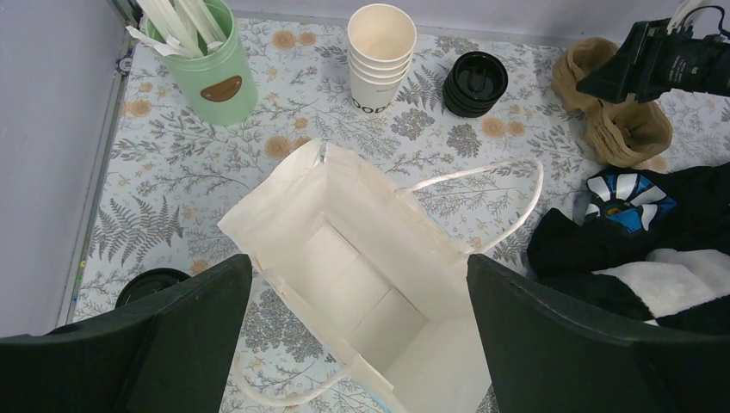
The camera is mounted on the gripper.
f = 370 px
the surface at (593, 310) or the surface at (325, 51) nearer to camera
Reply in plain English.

The surface at (593, 310).

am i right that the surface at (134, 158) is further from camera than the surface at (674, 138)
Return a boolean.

false

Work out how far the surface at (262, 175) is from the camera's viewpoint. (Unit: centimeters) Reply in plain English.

56.4 centimeters.

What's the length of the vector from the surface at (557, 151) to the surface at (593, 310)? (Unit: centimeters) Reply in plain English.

Best guess: 61.6 centimeters.

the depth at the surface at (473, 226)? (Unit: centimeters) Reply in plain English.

57.5 centimeters from the camera.

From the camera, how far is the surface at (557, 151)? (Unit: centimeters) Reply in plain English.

62.8 centimeters.

